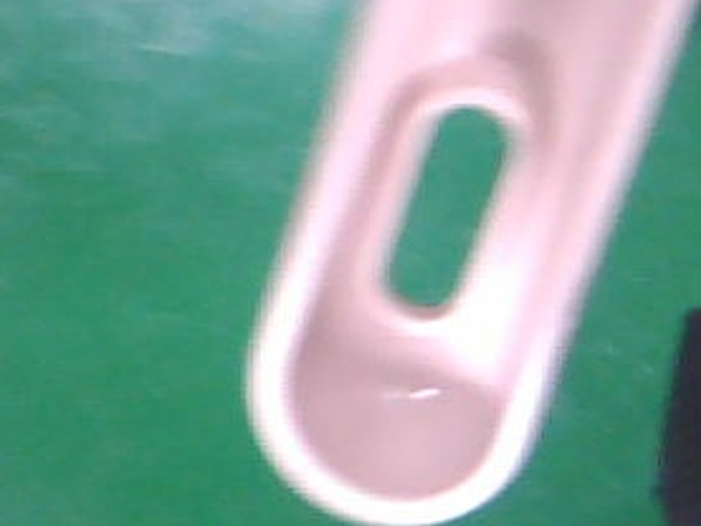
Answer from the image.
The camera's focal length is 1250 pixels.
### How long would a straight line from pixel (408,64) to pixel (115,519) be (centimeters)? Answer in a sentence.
Pixel (408,64) and pixel (115,519) sit about 19.2 cm from each other.

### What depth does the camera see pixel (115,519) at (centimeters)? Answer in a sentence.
In this image, the depth of pixel (115,519) is roughly 30.3 cm.

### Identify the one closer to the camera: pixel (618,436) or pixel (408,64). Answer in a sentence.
Between pixel (618,436) and pixel (408,64), the one closer to the camera is pixel (408,64).

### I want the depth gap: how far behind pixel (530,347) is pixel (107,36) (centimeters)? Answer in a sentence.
In this image, pixel (107,36) is behind pixel (530,347) by roughly 8.9 cm.

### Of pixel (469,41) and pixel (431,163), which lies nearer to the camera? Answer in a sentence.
Of pixel (469,41) and pixel (431,163), nearest the camera position is pixel (469,41).

